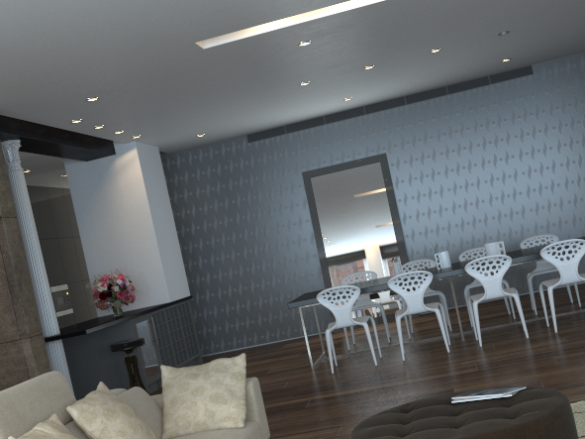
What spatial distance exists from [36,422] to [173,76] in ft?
15.0

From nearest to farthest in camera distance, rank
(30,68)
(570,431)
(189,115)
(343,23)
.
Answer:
(570,431) < (30,68) < (343,23) < (189,115)

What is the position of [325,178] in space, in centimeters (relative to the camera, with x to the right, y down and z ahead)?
(46, -56, 1240)

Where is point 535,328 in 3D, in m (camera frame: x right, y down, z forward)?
(2.40, 1.08, 8.74)

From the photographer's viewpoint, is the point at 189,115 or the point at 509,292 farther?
the point at 189,115

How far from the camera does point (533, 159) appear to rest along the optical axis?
39.3 ft

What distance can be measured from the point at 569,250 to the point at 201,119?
454 centimetres

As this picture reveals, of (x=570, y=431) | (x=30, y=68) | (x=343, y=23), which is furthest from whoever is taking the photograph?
(x=343, y=23)

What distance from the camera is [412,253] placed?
40.2ft

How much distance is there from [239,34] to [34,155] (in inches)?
168

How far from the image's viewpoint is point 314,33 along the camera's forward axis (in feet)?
24.4

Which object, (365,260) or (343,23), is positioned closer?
(343,23)

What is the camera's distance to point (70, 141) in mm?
9689

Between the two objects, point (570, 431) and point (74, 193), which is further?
point (74, 193)

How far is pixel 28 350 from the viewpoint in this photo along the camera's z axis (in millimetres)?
7102

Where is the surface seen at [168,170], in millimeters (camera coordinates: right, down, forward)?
(-1804, -703, 12799)

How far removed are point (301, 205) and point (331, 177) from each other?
57 cm

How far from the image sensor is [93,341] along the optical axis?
31.7 feet

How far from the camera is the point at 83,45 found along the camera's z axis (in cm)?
623

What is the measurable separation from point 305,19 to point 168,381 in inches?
129

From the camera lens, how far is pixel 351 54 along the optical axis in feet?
28.3

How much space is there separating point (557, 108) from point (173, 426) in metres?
8.65

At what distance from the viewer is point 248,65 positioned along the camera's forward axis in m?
8.13
